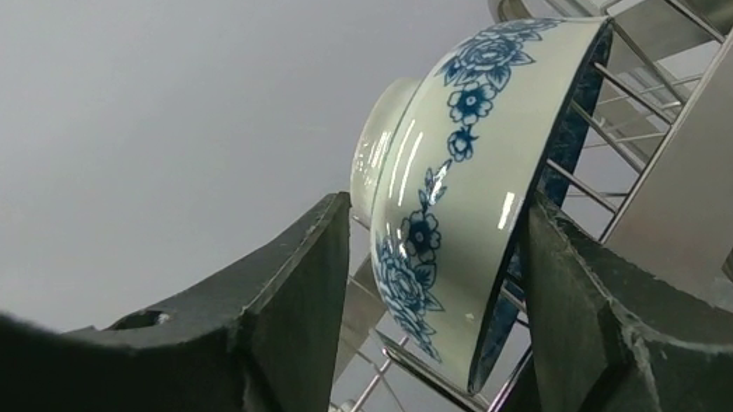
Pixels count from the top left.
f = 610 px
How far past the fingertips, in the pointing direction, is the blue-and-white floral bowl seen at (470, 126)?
about 1.2 cm
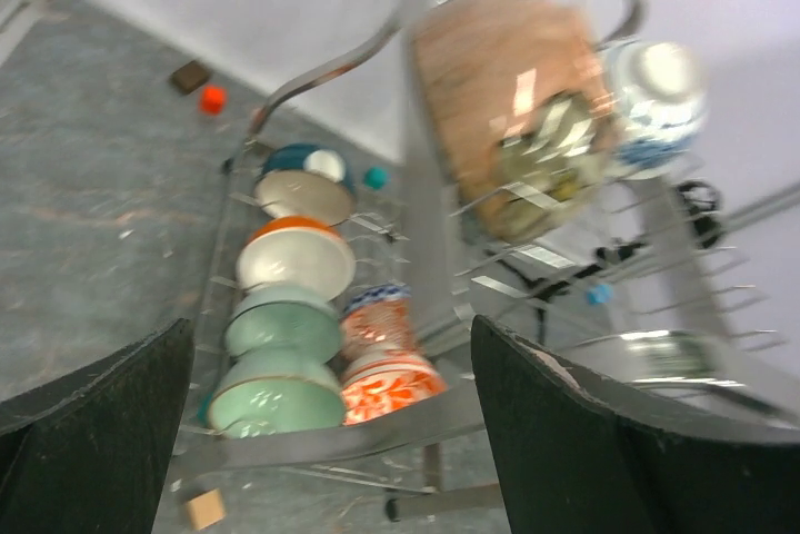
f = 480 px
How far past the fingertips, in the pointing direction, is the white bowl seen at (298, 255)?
about 23.9 cm
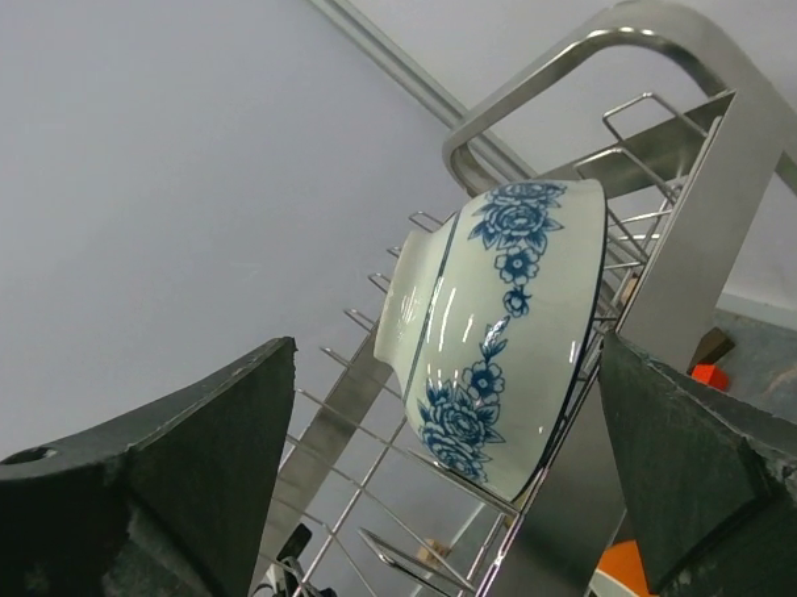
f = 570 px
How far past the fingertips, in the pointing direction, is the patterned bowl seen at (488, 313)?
about 0.8 cm
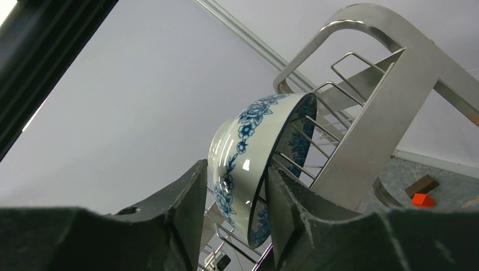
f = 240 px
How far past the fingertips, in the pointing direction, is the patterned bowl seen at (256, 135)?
about 0.6 cm
